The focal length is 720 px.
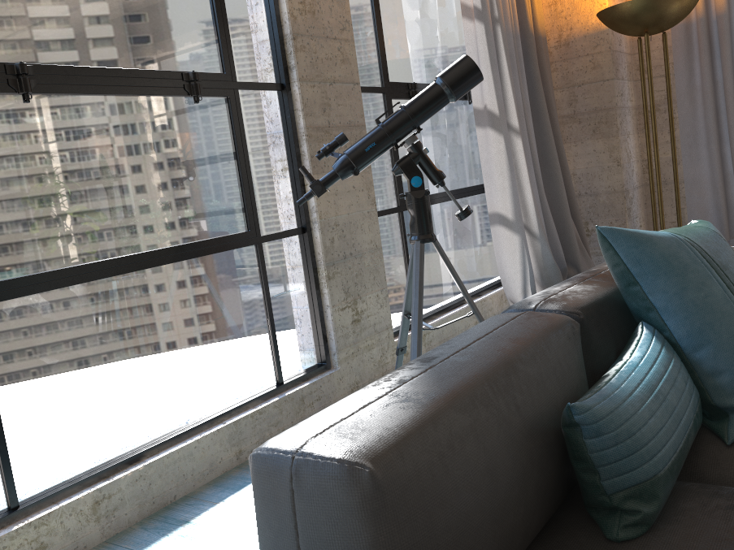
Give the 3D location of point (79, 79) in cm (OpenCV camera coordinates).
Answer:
(-92, -63, 231)

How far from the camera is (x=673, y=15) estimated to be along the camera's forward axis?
4257 mm

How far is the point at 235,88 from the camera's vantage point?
2.87 m

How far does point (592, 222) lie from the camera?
5.32 meters

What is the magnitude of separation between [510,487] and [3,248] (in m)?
1.68

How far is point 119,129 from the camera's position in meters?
2.44

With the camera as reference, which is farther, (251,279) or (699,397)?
(251,279)

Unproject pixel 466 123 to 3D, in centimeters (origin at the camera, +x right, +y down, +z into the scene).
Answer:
(63, -95, 448)

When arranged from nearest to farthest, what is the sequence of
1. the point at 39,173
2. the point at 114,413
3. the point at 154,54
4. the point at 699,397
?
the point at 699,397
the point at 39,173
the point at 114,413
the point at 154,54

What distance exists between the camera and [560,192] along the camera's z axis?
4.71m

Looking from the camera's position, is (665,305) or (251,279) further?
(251,279)

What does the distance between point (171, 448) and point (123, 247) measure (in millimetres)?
715

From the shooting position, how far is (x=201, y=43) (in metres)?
2.75

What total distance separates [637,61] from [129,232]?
14.3ft

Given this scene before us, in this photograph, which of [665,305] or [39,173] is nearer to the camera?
[665,305]

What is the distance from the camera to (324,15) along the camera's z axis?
324 centimetres

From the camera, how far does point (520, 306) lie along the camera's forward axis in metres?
1.63

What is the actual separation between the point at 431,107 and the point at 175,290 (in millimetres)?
1139

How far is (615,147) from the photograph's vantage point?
16.8 feet

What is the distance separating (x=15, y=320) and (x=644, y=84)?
396 cm

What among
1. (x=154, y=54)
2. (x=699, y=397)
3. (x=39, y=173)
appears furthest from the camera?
(x=154, y=54)

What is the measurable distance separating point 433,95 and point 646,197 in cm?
353

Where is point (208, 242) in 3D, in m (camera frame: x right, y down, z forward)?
(-0.60, -0.12, 2.74)
